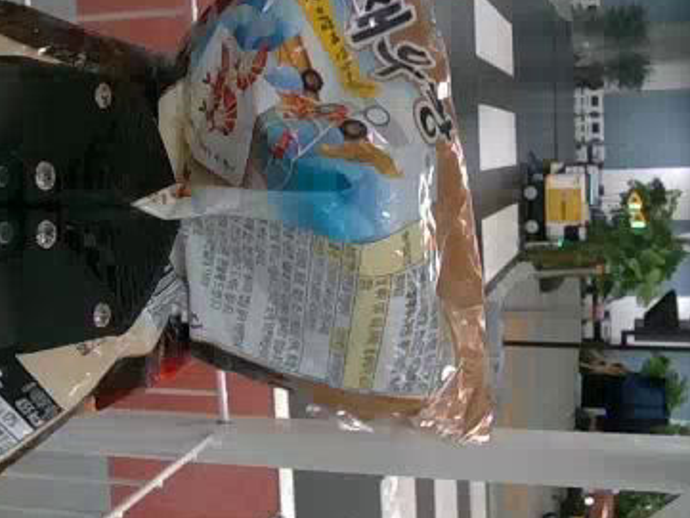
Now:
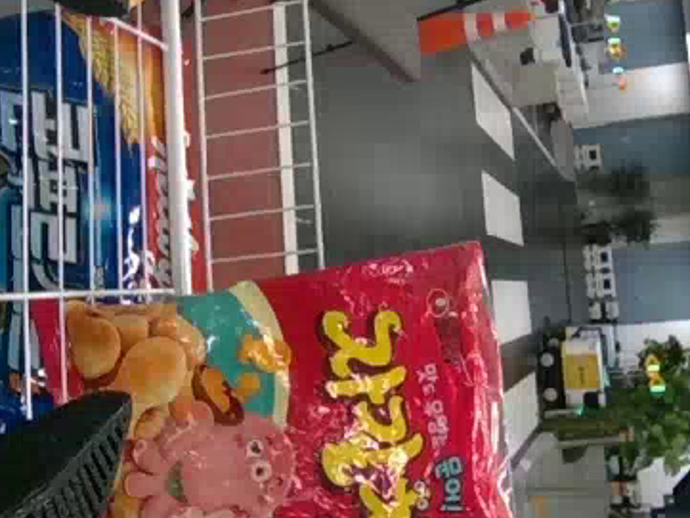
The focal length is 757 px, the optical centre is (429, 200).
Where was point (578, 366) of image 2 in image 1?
[560, 199]
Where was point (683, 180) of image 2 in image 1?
[682, 26]
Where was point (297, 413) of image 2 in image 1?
out of view
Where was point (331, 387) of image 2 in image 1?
out of view
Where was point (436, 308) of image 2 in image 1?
out of view
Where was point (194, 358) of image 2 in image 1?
out of view
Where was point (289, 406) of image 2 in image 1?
out of view
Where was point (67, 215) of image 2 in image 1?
out of view
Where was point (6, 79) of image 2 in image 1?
out of view
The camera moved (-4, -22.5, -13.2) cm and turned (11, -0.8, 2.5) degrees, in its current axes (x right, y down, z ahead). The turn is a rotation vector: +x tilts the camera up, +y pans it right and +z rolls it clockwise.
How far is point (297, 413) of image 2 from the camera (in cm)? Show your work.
Same point in image 1: out of view, so can't triangulate
Depth ≈ 37.8 cm
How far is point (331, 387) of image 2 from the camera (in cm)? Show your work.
Same point in image 1: out of view, so can't triangulate
Depth ≈ 38.5 cm
